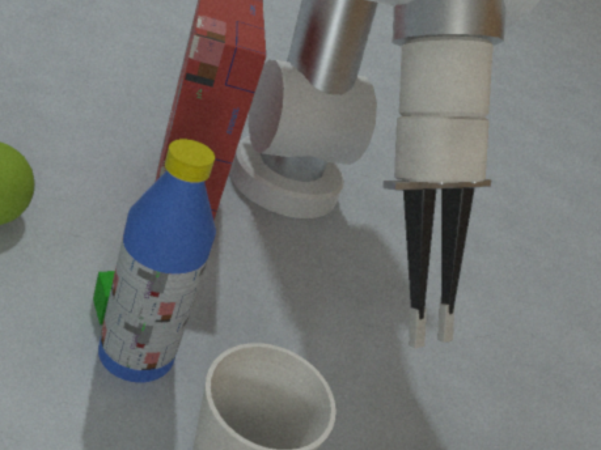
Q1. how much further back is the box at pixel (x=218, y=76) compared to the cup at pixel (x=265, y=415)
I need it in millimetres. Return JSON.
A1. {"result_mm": 88}

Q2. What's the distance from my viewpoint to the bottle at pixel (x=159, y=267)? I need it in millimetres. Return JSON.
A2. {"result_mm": 444}

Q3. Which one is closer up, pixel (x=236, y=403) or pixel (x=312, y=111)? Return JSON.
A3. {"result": "pixel (x=236, y=403)"}

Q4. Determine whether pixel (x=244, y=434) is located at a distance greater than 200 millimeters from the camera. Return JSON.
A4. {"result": true}

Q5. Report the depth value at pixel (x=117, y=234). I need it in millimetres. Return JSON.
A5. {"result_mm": 639}

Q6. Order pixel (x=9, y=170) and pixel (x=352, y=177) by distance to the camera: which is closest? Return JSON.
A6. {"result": "pixel (x=9, y=170)"}

